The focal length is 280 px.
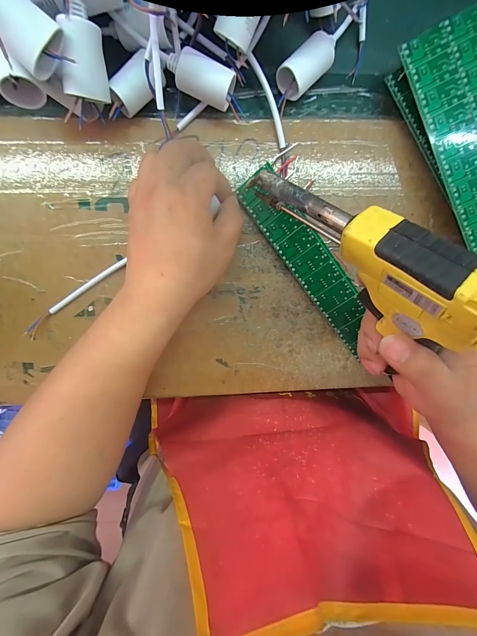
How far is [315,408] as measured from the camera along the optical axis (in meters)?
0.284

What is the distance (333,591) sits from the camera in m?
0.181

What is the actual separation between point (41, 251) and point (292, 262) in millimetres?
233

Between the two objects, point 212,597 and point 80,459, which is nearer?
point 212,597

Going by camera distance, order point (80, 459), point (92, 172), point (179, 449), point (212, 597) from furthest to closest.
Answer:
1. point (179, 449)
2. point (92, 172)
3. point (80, 459)
4. point (212, 597)

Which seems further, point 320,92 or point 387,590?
point 320,92

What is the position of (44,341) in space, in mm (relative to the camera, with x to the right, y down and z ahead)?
(-188, 23, 273)

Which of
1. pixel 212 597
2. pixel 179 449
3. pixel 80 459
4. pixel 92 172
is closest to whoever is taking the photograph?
pixel 212 597

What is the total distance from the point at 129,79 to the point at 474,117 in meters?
0.285

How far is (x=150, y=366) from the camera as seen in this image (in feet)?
0.771

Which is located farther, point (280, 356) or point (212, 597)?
point (280, 356)

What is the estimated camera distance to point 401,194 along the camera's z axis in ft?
0.895

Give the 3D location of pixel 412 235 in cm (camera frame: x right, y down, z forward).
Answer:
(9.1, -4.3, 14.6)

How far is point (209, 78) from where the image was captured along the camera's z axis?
21.9 centimetres

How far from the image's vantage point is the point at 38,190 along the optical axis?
0.825 ft

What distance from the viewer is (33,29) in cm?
17.8

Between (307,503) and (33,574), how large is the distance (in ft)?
0.612

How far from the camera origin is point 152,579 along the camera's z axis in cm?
18.1

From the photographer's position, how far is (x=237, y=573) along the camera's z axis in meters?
0.172

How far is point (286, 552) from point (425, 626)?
0.091 meters

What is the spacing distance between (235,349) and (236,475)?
4.42 inches

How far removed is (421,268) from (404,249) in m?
0.013

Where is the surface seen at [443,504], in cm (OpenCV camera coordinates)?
(16.7, 15.2, 22.8)
